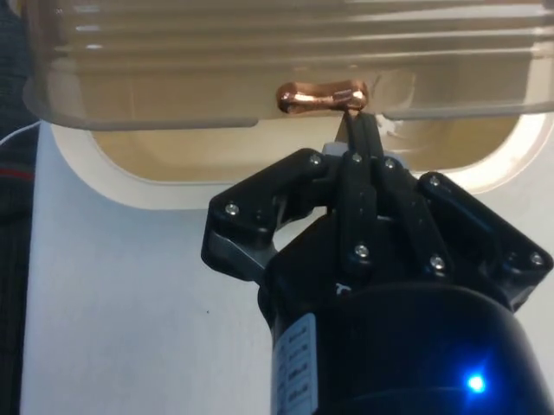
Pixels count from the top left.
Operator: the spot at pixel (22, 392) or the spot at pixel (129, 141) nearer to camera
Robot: spot at pixel (129, 141)
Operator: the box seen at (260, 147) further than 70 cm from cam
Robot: no
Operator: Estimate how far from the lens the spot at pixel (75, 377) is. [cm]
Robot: 54.4
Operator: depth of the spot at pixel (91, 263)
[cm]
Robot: 52.3
